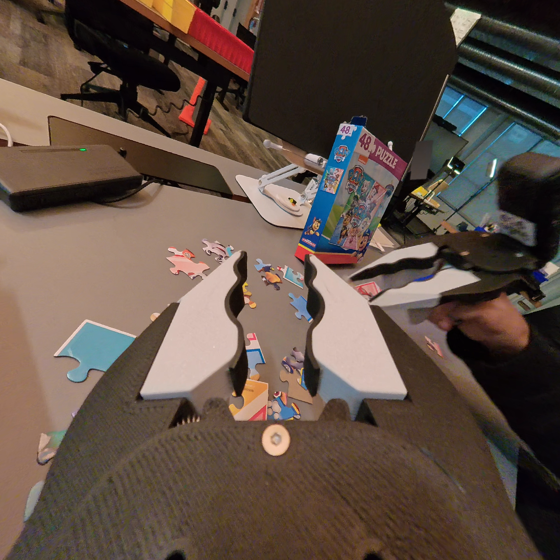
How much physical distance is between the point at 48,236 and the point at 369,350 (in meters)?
0.282

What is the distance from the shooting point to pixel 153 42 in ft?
3.946

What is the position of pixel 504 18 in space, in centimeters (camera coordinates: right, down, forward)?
(321.9, -374.6, 336.6)

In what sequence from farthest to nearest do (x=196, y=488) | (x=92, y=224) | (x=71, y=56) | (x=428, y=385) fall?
(x=71, y=56), (x=92, y=224), (x=428, y=385), (x=196, y=488)

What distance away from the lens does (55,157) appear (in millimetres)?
241

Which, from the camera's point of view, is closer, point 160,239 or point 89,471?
point 89,471

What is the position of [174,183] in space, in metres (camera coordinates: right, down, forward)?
(-0.173, -0.160, 0.387)

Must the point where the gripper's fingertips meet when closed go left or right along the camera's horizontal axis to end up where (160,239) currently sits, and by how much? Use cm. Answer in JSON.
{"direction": "left", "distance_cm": 14.2}

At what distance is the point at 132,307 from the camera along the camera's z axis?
0.210 metres

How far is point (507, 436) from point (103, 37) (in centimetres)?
232.8

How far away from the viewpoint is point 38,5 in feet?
7.867

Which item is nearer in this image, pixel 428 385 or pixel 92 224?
pixel 428 385

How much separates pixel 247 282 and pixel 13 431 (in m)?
0.225

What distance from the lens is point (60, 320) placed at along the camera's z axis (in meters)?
0.176

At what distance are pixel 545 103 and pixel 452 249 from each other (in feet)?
21.784

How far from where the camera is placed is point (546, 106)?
13.481 feet

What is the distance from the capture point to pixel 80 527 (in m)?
0.039

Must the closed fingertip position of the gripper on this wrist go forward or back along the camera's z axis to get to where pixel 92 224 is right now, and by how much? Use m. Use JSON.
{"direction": "forward", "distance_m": 0.092}

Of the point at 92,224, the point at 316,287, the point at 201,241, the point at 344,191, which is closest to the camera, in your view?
the point at 316,287

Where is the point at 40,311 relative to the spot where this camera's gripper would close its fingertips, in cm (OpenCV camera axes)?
(-17.6, 3.7, 2.0)

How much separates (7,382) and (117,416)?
152 mm

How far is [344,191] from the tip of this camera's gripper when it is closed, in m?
0.266

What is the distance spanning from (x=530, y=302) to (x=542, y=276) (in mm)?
891

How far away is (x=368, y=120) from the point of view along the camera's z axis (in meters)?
0.412

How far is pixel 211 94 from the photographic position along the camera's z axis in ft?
5.329

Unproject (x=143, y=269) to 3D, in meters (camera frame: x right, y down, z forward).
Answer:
(-0.141, -0.011, 0.242)
